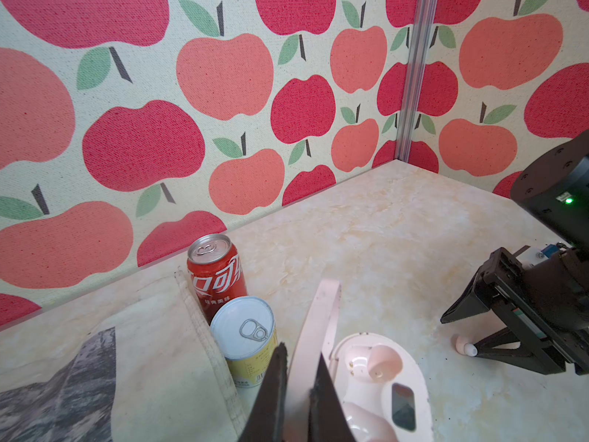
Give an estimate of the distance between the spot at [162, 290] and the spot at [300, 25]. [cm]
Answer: 53.0 cm.
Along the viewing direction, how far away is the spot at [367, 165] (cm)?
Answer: 77.6 cm.
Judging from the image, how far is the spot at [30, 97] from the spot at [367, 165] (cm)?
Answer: 73.4 cm.
